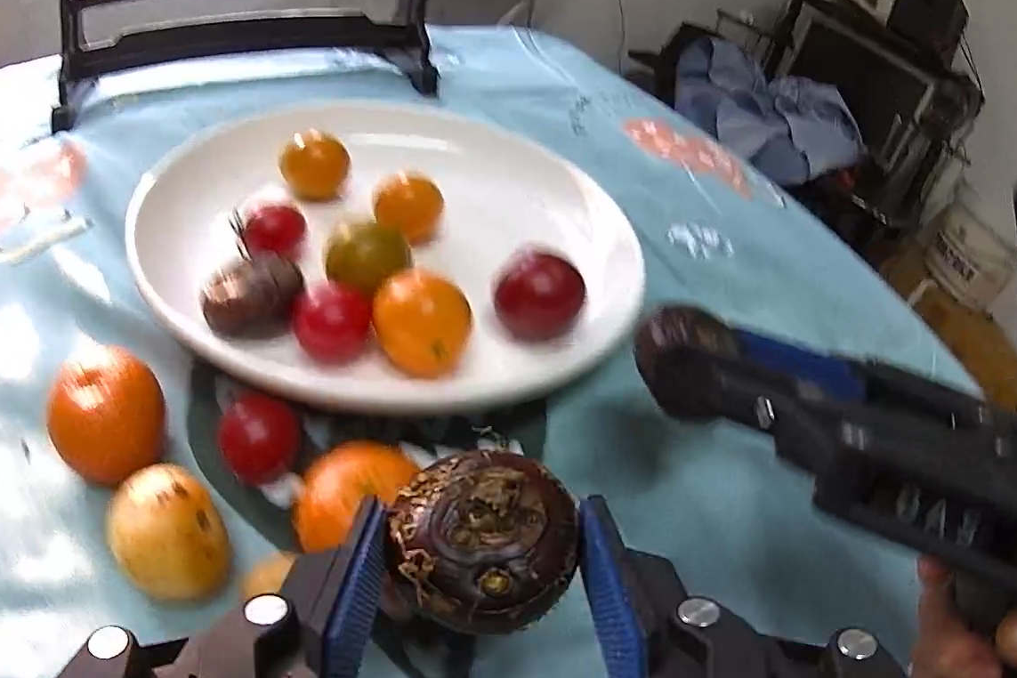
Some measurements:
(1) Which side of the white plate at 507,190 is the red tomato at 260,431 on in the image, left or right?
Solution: left
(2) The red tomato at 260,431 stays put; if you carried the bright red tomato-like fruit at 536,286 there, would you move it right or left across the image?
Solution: left
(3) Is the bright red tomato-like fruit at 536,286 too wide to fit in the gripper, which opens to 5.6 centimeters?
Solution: No.
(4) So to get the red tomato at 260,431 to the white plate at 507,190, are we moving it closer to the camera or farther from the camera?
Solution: farther
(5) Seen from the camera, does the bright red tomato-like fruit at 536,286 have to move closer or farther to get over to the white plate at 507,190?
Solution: farther
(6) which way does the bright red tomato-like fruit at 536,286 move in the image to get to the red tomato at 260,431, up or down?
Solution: down
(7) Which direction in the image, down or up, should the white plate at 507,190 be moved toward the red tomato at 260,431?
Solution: down
